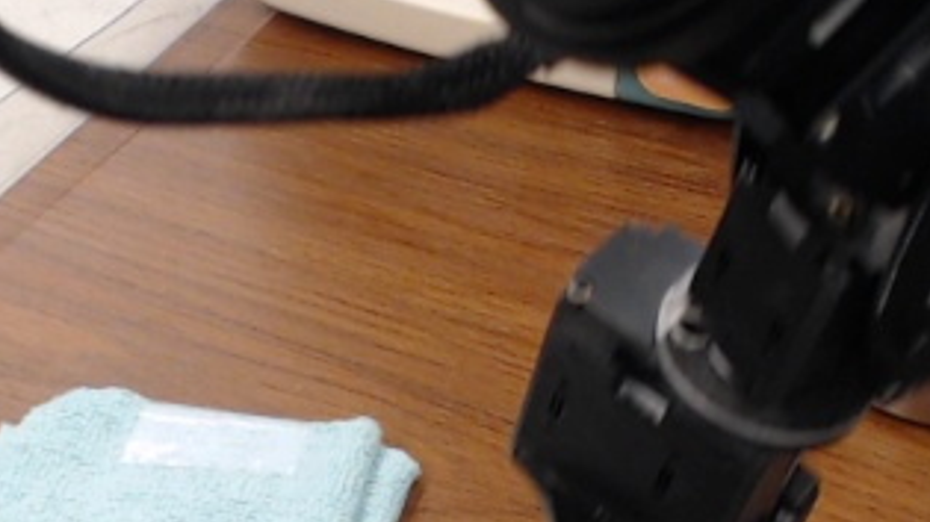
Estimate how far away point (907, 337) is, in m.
0.28
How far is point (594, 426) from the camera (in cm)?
32.3
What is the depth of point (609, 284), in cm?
31.0
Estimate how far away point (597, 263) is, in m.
0.31
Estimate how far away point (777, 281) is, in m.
0.28
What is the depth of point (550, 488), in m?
0.34
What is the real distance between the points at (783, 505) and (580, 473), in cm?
5.8
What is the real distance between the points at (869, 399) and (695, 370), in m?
0.03
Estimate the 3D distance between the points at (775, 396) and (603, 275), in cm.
3.9
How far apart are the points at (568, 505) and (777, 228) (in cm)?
7.6
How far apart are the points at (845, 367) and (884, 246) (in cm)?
2.5
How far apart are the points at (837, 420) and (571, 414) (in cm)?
5.1
